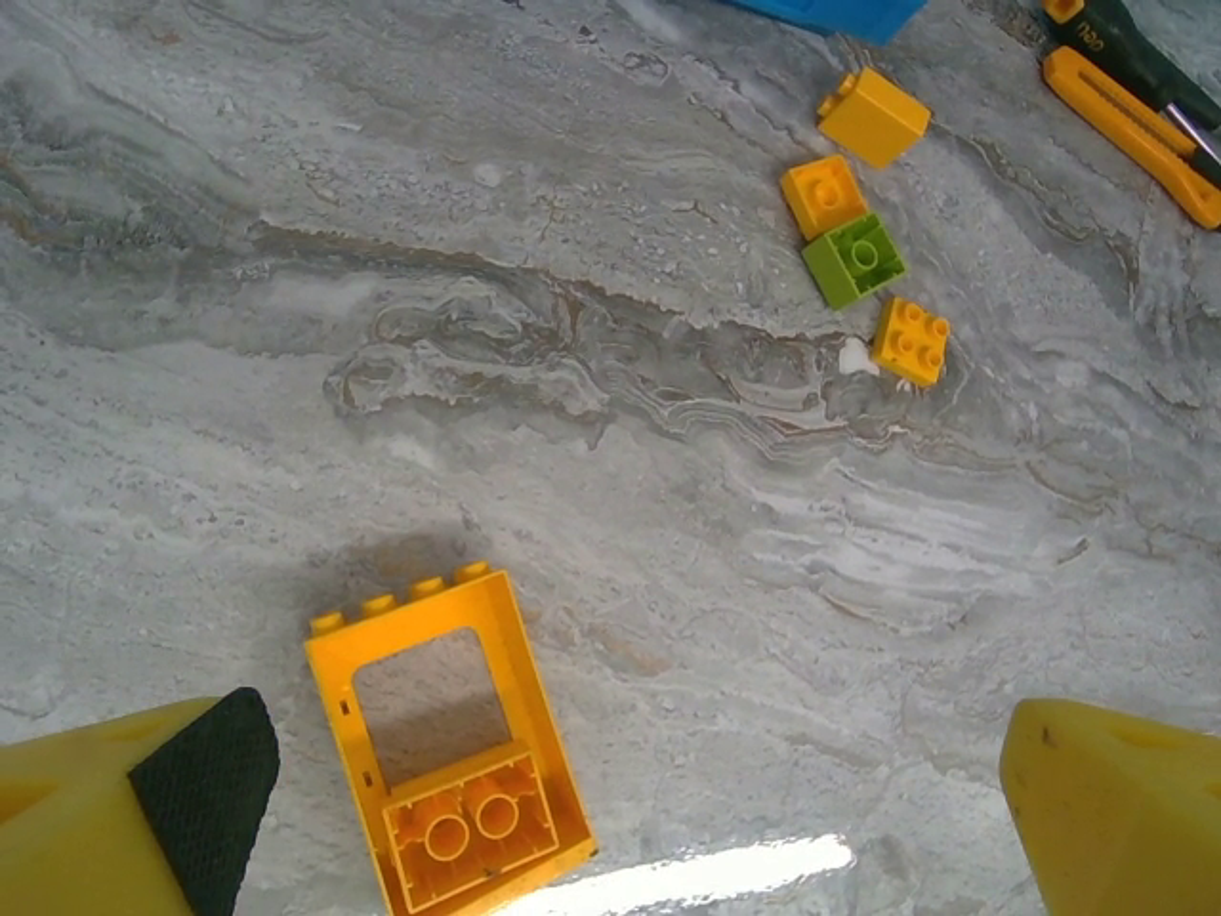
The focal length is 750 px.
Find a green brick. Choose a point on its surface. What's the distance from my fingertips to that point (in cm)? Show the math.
Where the fingertips would meet: at (630, 740), depth ≈ 9.3 cm
Green brick: at (853, 258), depth ≈ 32.2 cm
Forward = object depth - fingertip depth = 32.2 - 9.3 = 22.9 cm
Right of the fingertips ≈ 10.0 cm
Down from the fingertips ≈ -12.2 cm
Total distance = √(forward² + right² + down²) = √(22.9² + 10.0² + (-12.2)²) = 27.8 cm
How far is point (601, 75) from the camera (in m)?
0.321
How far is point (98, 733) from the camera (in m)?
0.078
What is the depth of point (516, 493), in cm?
27.9
